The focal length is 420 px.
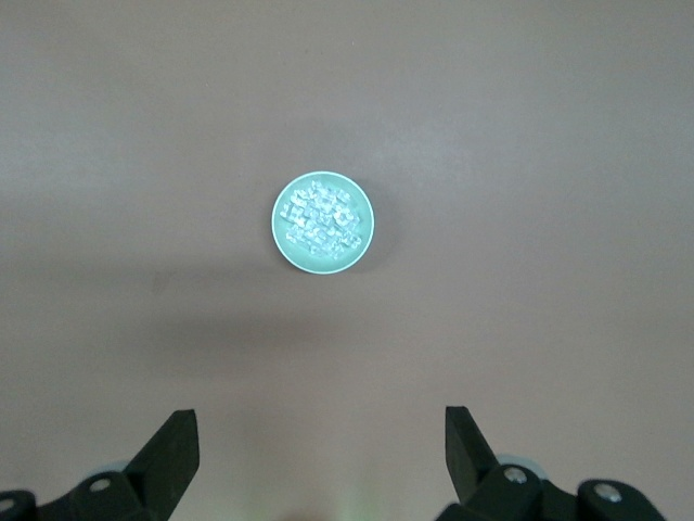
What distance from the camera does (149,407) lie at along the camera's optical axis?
64.2 centimetres

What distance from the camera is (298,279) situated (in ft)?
2.02

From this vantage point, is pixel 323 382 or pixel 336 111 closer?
pixel 336 111

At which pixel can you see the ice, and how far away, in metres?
(319, 221), 0.578 metres

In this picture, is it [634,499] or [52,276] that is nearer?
[634,499]

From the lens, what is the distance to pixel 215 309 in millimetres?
620

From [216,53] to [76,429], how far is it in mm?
600

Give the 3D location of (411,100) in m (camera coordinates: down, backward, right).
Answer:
(-0.224, -0.580, 0.086)

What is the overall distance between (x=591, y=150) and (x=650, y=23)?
0.591ft

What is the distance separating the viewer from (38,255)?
23.77 inches

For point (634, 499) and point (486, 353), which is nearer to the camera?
point (634, 499)

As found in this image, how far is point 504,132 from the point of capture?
58.8cm

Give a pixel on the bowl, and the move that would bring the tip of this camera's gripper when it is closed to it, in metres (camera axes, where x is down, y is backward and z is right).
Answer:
[285, 249], offset (-0.077, -0.403, -0.075)

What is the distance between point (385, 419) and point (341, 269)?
0.853 ft

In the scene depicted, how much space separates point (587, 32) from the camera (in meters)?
0.57

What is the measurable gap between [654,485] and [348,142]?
73.2 centimetres

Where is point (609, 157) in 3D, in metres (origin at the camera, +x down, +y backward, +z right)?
(-0.149, -0.595, 0.372)

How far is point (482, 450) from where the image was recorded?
0.379 ft

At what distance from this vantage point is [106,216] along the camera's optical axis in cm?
59.7
